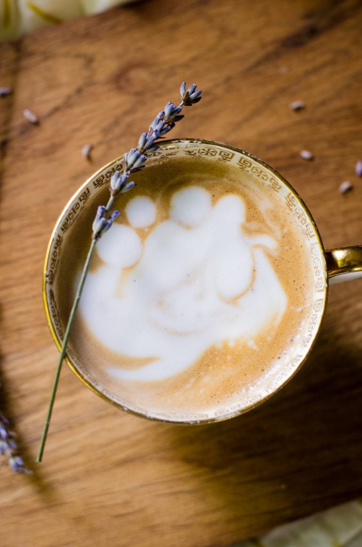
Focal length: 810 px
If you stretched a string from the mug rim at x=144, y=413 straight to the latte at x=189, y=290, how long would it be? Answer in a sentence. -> The direct distance between the mug rim at x=144, y=413 and the latte at x=189, y=290 works out to 4.2cm.
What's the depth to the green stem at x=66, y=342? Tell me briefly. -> The green stem at x=66, y=342 is at a depth of 23.5cm.
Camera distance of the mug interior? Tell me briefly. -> The mug interior sits 25.9cm from the camera.
